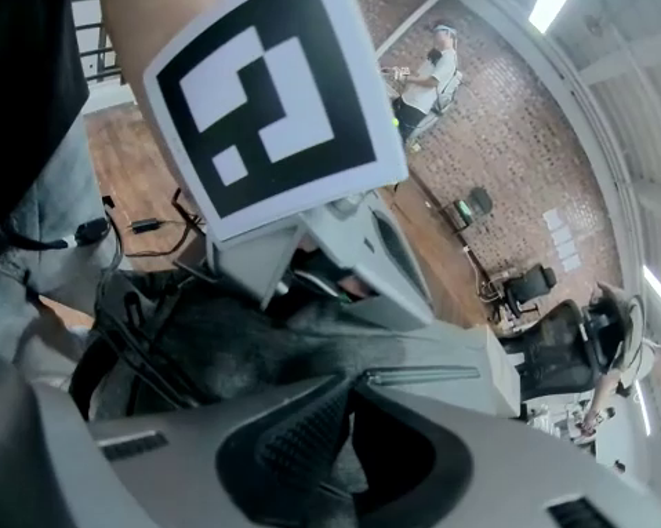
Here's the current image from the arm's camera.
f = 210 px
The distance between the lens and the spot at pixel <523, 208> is 2.21 m.
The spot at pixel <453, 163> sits 2.54 m from the camera.
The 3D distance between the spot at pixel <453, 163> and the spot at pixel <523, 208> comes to 1.23 m.
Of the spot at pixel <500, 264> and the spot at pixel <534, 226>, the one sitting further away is the spot at pixel <500, 264>.
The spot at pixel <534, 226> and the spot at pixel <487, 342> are 3.31 m apart.
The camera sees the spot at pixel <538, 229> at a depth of 2.18 m.
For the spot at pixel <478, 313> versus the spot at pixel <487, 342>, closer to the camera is the spot at pixel <487, 342>.
